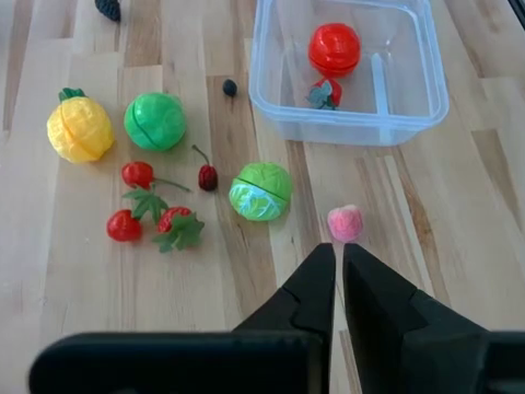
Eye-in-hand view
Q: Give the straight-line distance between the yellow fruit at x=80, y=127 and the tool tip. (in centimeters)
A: Roughly 28.0 cm.
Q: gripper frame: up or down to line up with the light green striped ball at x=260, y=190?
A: Down.
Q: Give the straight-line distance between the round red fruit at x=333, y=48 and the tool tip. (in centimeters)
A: Roughly 30.1 cm.
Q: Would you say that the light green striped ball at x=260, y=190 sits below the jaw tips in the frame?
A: No.
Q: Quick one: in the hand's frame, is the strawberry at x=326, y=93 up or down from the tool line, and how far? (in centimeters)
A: 3.5 cm up.
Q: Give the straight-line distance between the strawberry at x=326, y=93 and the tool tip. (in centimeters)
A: Roughly 27.4 cm.
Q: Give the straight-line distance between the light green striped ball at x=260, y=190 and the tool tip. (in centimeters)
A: Roughly 18.4 cm.
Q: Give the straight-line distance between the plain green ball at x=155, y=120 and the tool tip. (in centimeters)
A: Roughly 25.5 cm.
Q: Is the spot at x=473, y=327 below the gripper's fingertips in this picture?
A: Yes.
